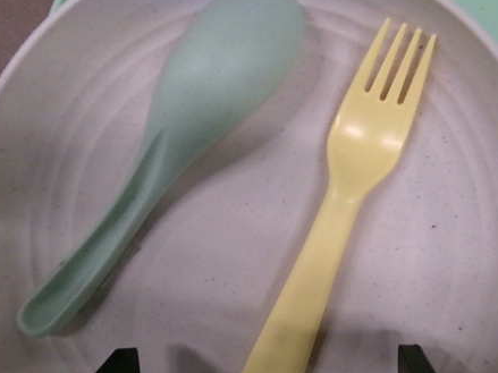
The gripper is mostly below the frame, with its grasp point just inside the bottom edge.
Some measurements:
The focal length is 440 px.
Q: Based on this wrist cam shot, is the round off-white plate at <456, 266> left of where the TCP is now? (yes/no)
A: no
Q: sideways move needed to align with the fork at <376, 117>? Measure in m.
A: About 0.04 metres right, I think.
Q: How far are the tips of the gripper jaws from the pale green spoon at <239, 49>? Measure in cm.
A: Close to 11 centimetres.
